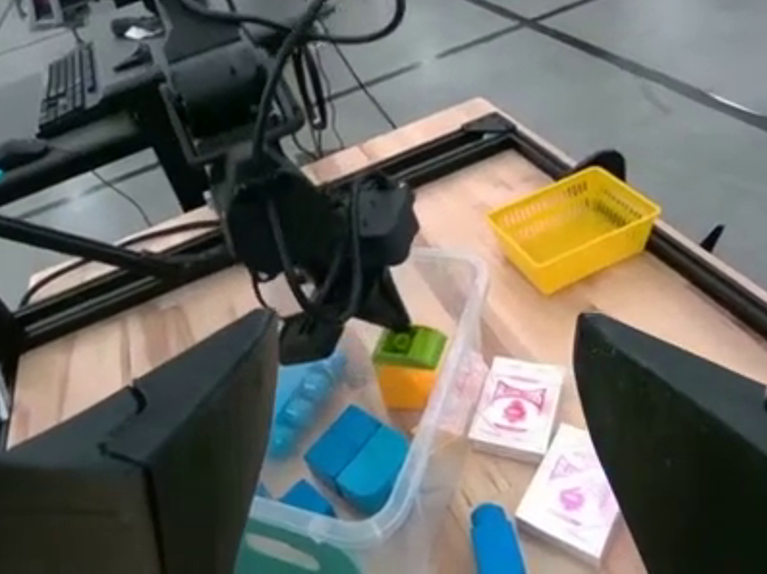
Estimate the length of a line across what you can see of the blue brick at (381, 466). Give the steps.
Physical size ≈ 6.7 cm
Edge pixels: (351, 501), (405, 439)
Size in pixels = √((405 - 351)² + (501 - 439)²) = 82 px
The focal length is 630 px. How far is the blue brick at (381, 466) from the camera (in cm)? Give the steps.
Distance from the camera = focal length · physical size / size in pixels = 630 · 6.7 / 82 = 51.5 cm
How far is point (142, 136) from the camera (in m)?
1.227
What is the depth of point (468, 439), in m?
0.549
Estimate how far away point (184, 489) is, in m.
0.066
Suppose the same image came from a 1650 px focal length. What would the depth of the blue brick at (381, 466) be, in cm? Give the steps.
Distance from the camera = focal length · physical size / size in pixels = 1650 · 6.7 / 82 = 134.8 cm
